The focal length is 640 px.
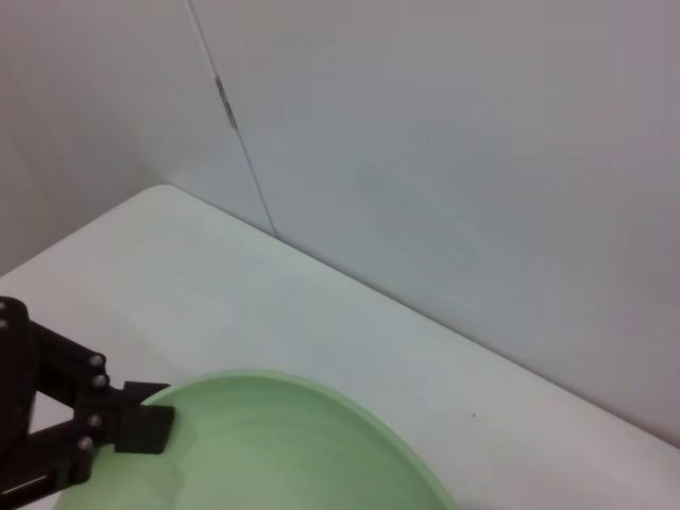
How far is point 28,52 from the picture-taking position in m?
0.81

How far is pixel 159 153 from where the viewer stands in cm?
70.3

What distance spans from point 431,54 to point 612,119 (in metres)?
0.10

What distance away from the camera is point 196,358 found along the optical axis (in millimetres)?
518

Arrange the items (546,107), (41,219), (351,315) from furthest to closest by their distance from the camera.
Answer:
(41,219) → (351,315) → (546,107)

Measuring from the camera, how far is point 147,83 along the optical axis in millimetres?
608

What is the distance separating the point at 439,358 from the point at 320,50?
0.23 meters

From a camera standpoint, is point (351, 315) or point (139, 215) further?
point (139, 215)

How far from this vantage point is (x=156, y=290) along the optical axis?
0.60 m

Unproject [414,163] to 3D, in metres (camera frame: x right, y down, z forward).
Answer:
(0.041, -0.057, 0.392)

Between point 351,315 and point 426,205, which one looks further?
point 351,315

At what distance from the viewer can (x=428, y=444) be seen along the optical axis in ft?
1.36

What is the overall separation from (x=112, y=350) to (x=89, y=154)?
0.45 m

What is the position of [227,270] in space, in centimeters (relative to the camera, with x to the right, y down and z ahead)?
(-11.1, 1.3, 59.9)

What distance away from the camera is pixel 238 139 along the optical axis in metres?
0.54

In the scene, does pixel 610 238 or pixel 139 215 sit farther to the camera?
pixel 139 215

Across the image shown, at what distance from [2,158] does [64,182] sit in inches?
9.14

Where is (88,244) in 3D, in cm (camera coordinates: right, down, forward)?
(-27.2, -1.2, 68.2)

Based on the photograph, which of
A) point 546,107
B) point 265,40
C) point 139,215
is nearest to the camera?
point 546,107

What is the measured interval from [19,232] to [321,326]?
1096 millimetres

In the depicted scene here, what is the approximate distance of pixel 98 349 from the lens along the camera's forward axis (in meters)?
0.55

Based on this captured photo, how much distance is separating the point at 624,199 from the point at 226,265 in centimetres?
39.1

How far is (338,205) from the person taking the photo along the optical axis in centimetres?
49.4
